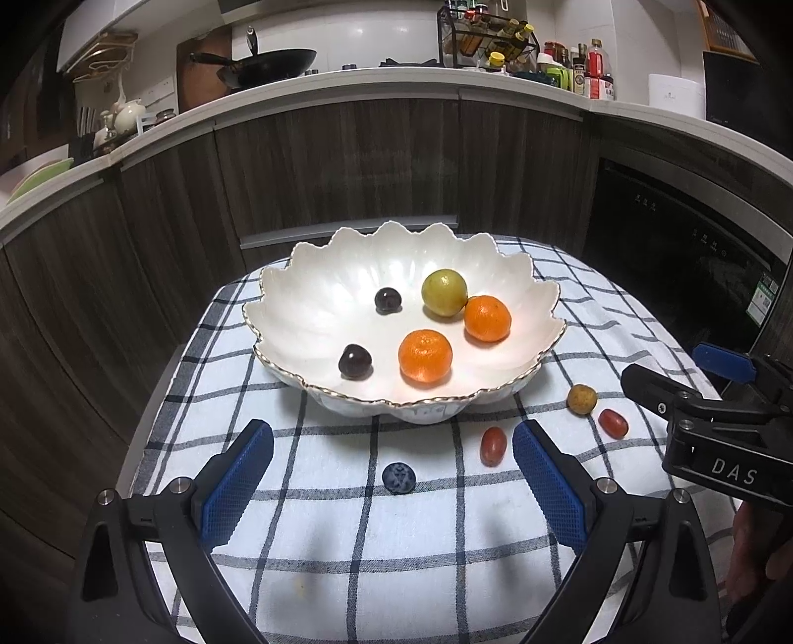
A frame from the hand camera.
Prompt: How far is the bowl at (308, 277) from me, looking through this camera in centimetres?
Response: ~33.2 centimetres

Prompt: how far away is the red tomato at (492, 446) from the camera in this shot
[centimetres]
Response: ~19.5 centimetres

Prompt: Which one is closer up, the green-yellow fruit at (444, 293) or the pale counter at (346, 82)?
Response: the green-yellow fruit

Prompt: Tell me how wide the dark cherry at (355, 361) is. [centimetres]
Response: ~2.8 centimetres

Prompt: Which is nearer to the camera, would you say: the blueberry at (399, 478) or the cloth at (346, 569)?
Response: the cloth

